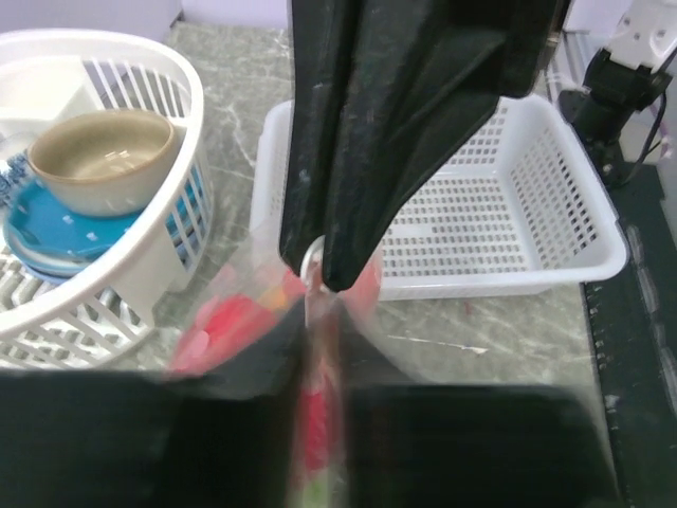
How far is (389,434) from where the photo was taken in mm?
31

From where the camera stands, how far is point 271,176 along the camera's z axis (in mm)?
439

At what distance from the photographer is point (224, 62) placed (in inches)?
29.02

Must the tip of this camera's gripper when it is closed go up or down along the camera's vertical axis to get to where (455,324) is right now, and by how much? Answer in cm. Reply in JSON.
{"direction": "down", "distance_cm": 5.6}

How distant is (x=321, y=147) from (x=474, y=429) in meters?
0.075

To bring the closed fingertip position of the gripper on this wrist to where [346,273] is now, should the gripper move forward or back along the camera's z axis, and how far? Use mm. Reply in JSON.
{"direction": "back", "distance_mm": 44}

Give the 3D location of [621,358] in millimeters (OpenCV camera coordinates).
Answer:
(295, 105, 425)

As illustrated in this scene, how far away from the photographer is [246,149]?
61.2 centimetres

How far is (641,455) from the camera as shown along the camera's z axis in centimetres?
37.4

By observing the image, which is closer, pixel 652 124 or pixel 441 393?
pixel 441 393

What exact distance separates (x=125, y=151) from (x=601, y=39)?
0.836 metres

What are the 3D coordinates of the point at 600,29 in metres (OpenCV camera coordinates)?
(0.485, -0.419, 0.755)

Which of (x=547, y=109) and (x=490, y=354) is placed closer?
(x=490, y=354)

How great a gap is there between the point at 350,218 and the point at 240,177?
0.513m

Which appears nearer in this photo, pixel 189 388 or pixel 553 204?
pixel 189 388

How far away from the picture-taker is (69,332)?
443 millimetres

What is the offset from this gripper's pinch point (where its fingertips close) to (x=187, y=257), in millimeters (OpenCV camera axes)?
(-157, -17, 303)

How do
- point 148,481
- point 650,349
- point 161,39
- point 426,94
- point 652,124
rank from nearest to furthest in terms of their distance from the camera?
1. point 148,481
2. point 426,94
3. point 650,349
4. point 652,124
5. point 161,39

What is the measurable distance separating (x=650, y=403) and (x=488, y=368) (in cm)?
15.4

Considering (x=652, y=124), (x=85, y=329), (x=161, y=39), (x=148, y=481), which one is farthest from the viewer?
(x=161, y=39)

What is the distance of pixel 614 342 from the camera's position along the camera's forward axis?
1.426 feet

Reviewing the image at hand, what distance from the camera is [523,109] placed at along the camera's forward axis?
504 millimetres

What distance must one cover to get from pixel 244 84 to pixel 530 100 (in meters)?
0.454

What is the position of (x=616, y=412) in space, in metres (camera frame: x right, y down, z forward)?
(0.270, 0.150, 0.396)

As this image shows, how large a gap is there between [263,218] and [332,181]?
313 mm

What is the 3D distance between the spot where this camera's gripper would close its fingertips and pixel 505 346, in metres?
0.350

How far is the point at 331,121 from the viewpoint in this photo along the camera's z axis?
9.3cm
